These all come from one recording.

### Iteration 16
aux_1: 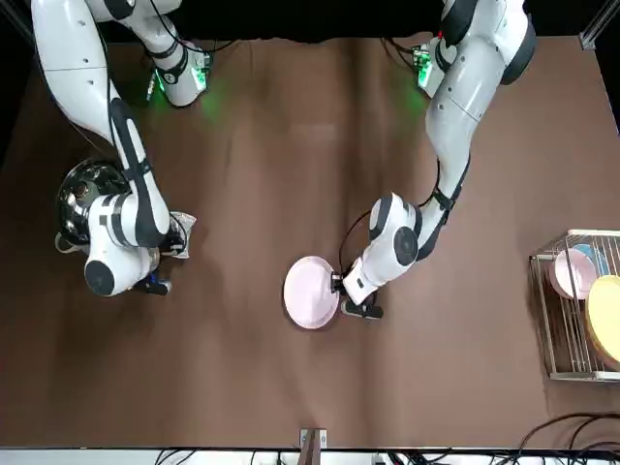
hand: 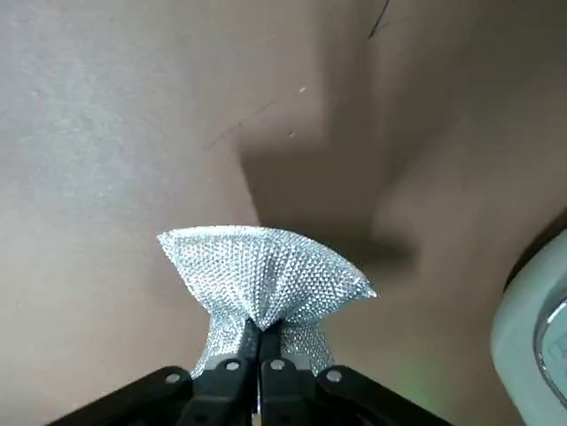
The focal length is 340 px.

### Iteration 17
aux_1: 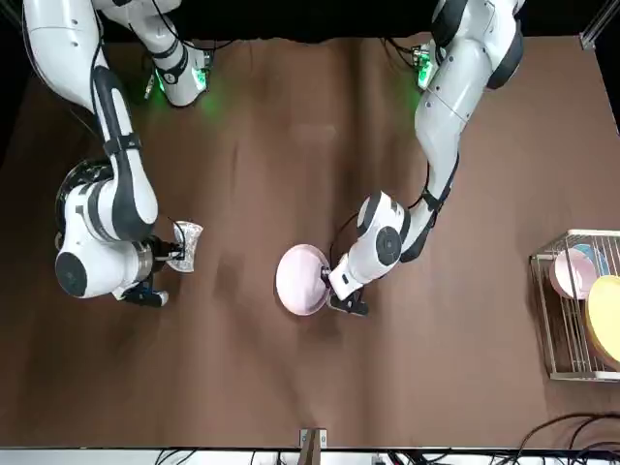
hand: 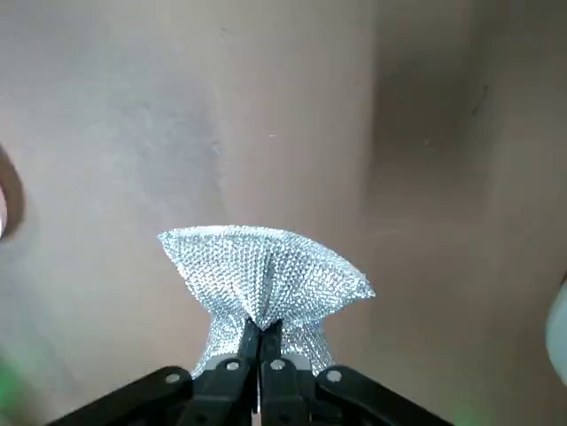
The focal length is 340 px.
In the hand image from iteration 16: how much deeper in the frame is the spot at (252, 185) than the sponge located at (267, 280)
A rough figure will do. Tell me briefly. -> About 0.03 m further away.
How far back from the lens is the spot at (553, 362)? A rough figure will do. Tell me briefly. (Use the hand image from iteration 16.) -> 0.16 m or so.

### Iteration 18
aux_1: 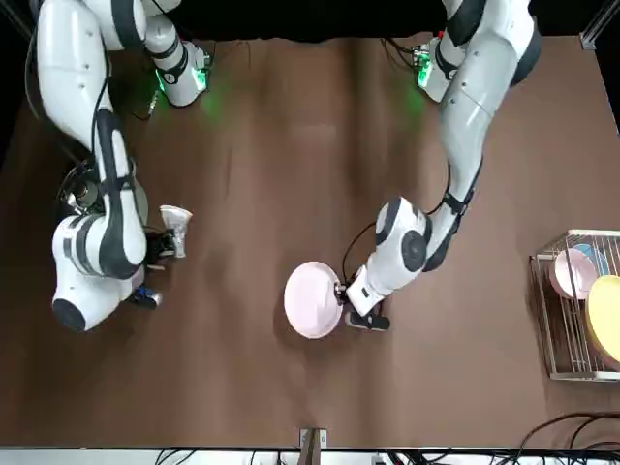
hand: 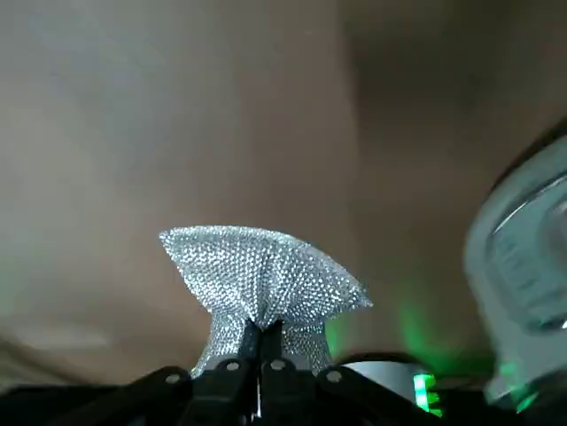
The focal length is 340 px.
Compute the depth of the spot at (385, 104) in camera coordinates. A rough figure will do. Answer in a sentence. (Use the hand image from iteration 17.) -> It's roughly 0.24 m from the lens.
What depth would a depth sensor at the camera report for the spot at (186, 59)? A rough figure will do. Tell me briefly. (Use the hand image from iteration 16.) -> Around 0.13 m.
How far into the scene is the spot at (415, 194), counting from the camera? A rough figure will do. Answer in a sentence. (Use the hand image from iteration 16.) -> That's 0.18 m.
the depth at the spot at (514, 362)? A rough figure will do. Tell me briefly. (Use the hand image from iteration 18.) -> Estimated at 0.20 m.
